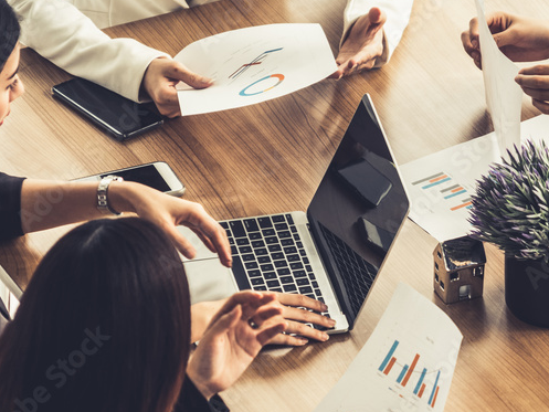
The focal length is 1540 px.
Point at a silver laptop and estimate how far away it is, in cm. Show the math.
Position in the image: (321, 232)
Edge pixels: (196, 300), (397, 168)
Apparent size = √((397 − 196)² + (300 − 168)²) = 240 px
Real size ≈ 29.1 cm
Depth = focal length × real size ÷ apparent size = 1540 × 29.1 ÷ 240 = 186.7 cm
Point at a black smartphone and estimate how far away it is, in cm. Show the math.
Position in the image: (107, 108)
Edge pixels: (52, 86), (156, 126)
Apparent size = √((156 − 52)² + (126 − 86)²) = 111 px
Real size ≈ 15.4 cm
Depth = focal length × real size ÷ apparent size = 1540 × 15.4 ÷ 111 = 213.7 cm
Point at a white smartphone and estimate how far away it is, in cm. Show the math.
Position in the image: (148, 177)
Edge pixels: (78, 178), (181, 181)
Apparent size = √((181 − 78)² + (181 − 178)²) = 103 px
Real size ≈ 13.4 cm
Depth = focal length × real size ÷ apparent size = 1540 × 13.4 ÷ 103 = 200.3 cm
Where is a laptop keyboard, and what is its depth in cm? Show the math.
Position in the image: (272, 254)
Edge pixels: (221, 221), (320, 298)
Apparent size = √((320 − 221)² + (298 − 221)²) = 125 px
Real size ≈ 15.5 cm
Depth = focal length × real size ÷ apparent size = 1540 × 15.5 ÷ 125 = 191.0 cm
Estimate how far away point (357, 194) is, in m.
1.85
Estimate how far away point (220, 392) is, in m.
1.74
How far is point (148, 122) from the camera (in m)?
2.11
